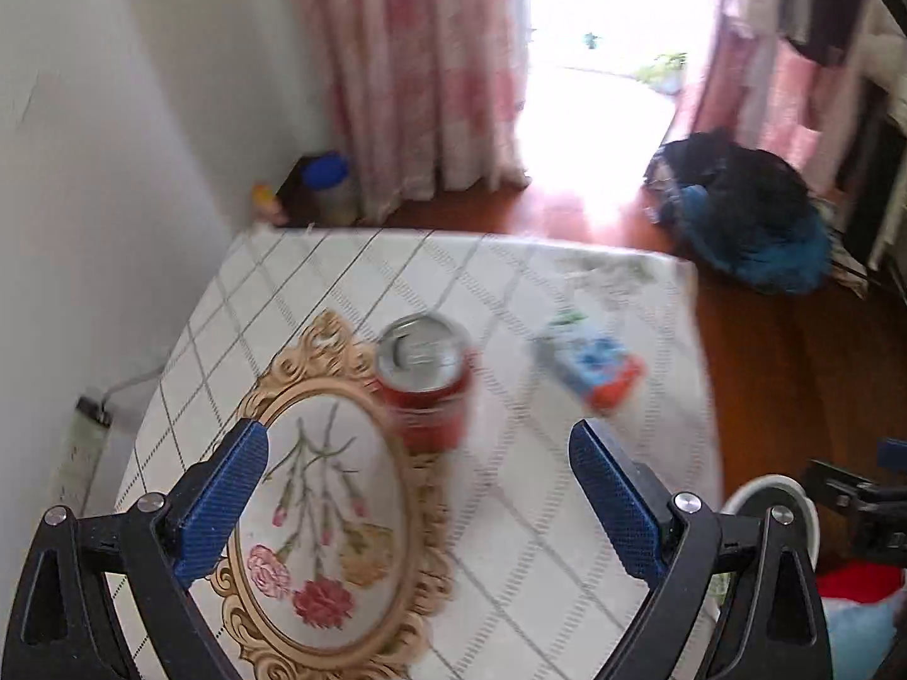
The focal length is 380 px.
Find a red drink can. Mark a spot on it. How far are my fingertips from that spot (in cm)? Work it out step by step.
Where the fingertips would meet: pixel (415, 408), depth ≈ 13.1 cm
Red drink can: pixel (421, 359), depth ≈ 21.8 cm
Forward = object depth - fingertip depth = 21.8 - 13.1 = 8.7 cm
Right of the fingertips ≈ 0.3 cm
Down from the fingertips ≈ -0.6 cm
Straight-line distance = sqrt(forward^2 + right^2 + down^2) = sqrt(8.7^2 + 0.3^2 + (-0.6)^2) = 8.7 cm
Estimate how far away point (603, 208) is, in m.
1.098
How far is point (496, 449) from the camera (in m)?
0.285
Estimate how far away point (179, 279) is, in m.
0.779
